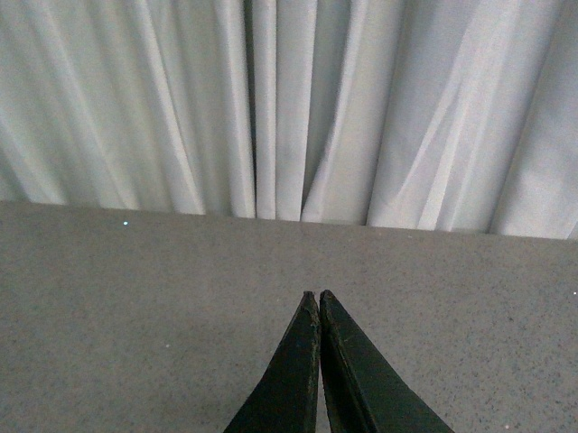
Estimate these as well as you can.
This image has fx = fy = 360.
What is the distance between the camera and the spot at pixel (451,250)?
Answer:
Around 49.7 centimeters.
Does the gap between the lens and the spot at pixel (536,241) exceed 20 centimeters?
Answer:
yep
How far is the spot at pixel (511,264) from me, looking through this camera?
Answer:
46.9 centimeters from the camera.
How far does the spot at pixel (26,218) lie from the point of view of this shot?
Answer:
It's about 58.6 centimeters away.
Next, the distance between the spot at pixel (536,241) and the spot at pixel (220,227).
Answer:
They're about 46.1 centimeters apart.
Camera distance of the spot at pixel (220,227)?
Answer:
Depth: 55.9 centimeters.
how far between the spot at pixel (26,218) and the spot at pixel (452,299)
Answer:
About 65.4 centimeters apart.
